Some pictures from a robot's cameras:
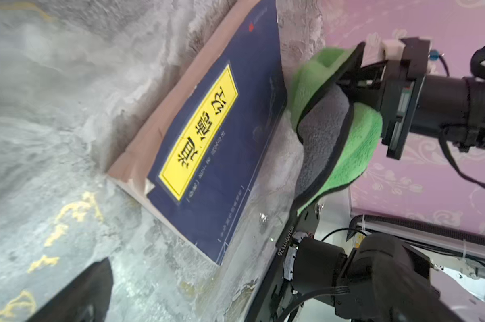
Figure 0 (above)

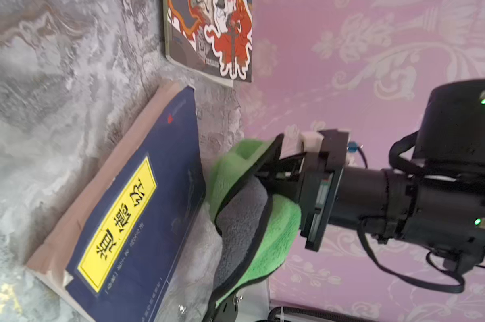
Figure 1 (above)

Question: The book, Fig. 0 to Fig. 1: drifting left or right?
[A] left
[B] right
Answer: A

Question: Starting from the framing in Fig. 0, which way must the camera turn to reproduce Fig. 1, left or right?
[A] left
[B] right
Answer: B

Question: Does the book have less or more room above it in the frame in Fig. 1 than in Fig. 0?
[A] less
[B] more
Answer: B

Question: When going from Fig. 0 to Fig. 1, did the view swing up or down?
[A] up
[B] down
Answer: A

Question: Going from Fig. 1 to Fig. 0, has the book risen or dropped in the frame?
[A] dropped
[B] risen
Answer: B

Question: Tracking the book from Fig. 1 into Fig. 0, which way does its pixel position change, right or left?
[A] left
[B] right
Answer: B

